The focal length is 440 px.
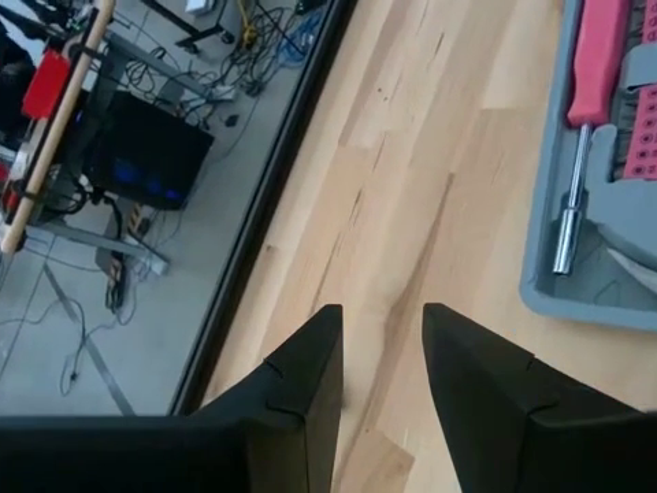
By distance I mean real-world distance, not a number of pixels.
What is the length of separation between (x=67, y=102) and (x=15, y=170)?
493 millimetres

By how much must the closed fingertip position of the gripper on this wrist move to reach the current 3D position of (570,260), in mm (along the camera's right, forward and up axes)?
(108, 110, 13)

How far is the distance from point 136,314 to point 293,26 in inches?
75.63

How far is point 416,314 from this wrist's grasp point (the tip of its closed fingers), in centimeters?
18.6

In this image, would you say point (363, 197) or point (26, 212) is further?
point (26, 212)

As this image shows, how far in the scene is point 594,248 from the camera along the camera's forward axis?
21.4 cm

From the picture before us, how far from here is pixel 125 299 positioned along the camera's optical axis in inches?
116.37

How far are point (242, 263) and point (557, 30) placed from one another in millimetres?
319

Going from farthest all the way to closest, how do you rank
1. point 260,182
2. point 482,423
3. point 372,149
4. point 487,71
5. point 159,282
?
point 159,282, point 260,182, point 372,149, point 487,71, point 482,423

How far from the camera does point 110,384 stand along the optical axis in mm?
2743

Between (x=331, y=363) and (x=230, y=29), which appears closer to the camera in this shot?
(x=331, y=363)

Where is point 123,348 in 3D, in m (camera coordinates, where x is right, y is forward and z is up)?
(-1.256, 2.754, -0.627)

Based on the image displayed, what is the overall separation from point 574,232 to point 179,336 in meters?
2.317

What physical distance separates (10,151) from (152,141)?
77.1 cm

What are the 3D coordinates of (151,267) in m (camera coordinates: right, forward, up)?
(-1.075, 2.729, -0.129)

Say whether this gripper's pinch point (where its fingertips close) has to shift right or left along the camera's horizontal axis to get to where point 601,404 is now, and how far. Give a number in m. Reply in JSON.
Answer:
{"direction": "right", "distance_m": 0.023}

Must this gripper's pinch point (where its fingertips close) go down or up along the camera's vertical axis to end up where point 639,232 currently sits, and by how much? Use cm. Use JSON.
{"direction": "up", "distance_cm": 2.7}

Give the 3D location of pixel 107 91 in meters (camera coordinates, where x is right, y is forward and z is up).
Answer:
(-1.214, 2.477, 0.854)

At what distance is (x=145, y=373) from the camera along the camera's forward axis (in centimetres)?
246.1

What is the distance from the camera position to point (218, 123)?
2.712 m

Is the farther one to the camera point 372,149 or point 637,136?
point 372,149

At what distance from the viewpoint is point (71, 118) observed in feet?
7.585

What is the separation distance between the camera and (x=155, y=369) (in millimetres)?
2401

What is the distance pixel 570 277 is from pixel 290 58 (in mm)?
2336

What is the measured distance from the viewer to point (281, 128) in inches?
17.33

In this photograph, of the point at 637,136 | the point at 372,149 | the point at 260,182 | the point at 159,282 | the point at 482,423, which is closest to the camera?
the point at 482,423

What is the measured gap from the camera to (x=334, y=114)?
0.417m
